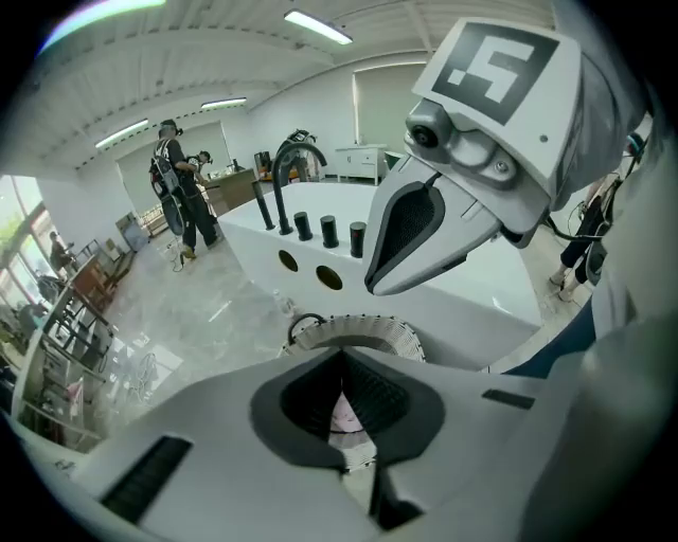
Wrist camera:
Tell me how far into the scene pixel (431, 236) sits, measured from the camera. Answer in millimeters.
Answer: 92 mm.
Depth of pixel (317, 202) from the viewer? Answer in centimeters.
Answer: 83.1 cm.
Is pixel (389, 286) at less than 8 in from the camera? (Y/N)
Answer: Y.
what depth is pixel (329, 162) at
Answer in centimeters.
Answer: 381.7 cm.
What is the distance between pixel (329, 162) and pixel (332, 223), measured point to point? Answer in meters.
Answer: 4.400 m.
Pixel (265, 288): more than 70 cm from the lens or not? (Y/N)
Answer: Y.
